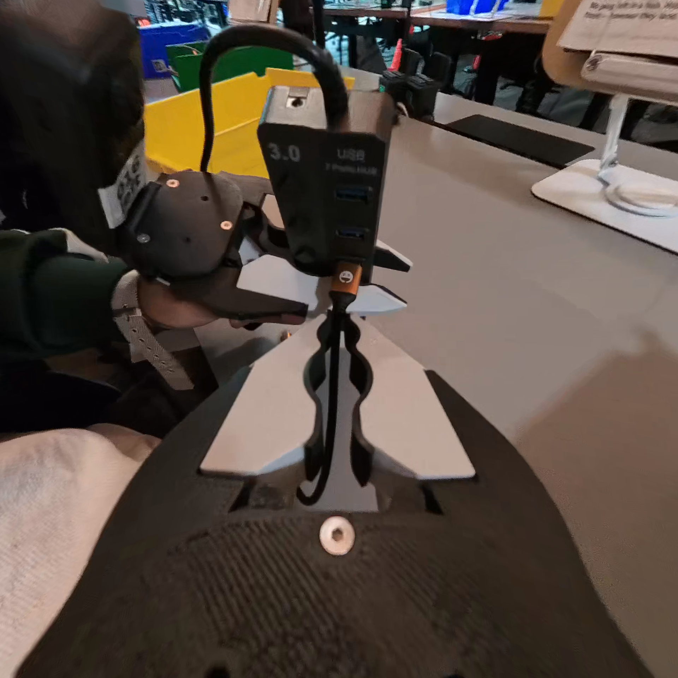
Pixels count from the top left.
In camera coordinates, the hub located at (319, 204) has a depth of 0.12 m.
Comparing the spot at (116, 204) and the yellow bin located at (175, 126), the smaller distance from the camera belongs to the spot at (116, 204).
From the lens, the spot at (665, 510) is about 0.18 m away.
